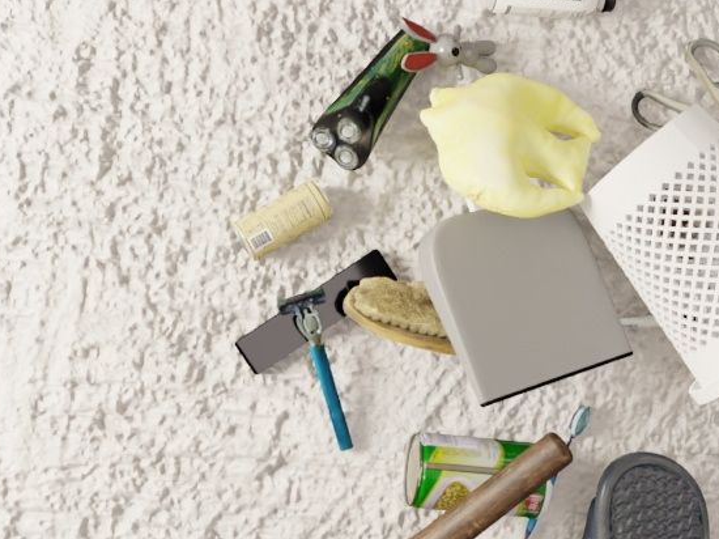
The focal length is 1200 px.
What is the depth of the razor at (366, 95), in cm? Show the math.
Opposite edges: (424, 27), (329, 157)
Physical size across the line of sight ≈ 13.9 cm
Size in the image = √((424 − 329)² + (157 − 27)²) = 161 px
Depth = focal length × physical size / size in the image = 1200 × 13.9 / 161 = 103.6 cm
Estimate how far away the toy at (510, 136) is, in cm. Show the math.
Opposite edges: (429, 135), (600, 135)
Physical size across the line of sight ≈ 14.8 cm
Size in the image = 600 − 429 = 171 px
Depth = focal length × physical size / size in the image = 1200 × 14.8 / 171 = 103.9 cm
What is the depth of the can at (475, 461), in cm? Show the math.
Opposite edges: (404, 477), (546, 490)
Physical size across the line of sight ≈ 12.5 cm
Size in the image = √((546 − 404)² + (490 − 477)²) = 143 px
Depth = focal length × physical size / size in the image = 1200 × 12.5 / 143 = 104.9 cm
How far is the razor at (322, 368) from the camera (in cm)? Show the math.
Opposite edges: (310, 291), (339, 449)
Physical size across the line of sight ≈ 13.9 cm
Size in the image = √((339 − 310)² + (449 − 291)²) = 161 px
Depth = focal length × physical size / size in the image = 1200 × 13.9 / 161 = 103.6 cm
